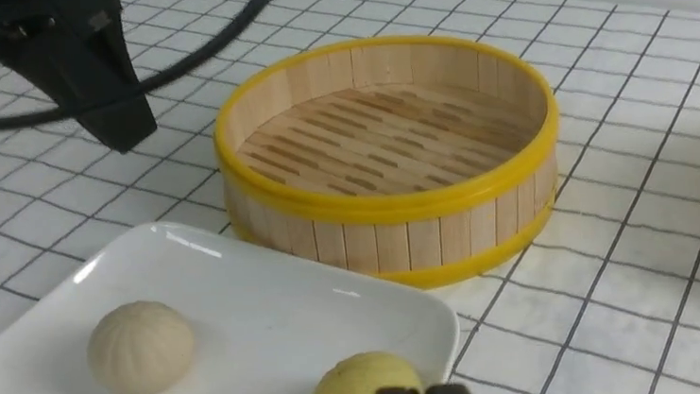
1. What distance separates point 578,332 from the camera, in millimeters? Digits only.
462
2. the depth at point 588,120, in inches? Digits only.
25.5
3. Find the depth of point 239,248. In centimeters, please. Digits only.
51.8
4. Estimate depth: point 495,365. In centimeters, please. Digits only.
44.8
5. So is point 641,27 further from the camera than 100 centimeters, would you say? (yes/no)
no
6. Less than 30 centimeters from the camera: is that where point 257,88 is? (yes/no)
no
